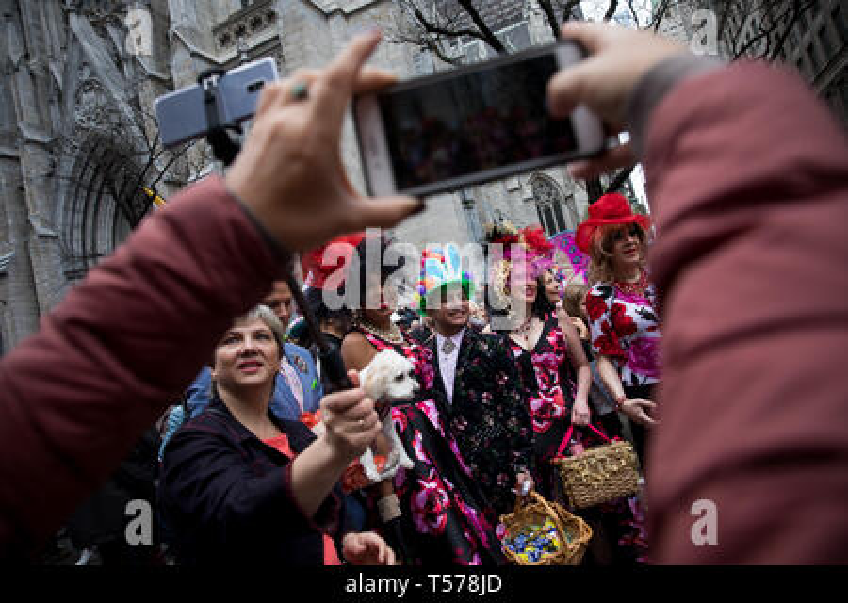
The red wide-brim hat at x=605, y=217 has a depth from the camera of 2.7 metres.
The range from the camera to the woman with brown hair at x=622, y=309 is 2.6 metres.
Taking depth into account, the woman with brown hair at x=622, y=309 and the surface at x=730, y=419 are 1.8 metres apart.
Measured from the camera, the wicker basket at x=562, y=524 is 2.3 metres away.
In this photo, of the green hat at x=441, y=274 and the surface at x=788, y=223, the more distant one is the green hat at x=441, y=274.
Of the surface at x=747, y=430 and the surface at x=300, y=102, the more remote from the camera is the surface at x=300, y=102.
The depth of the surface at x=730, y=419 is 0.8 metres.
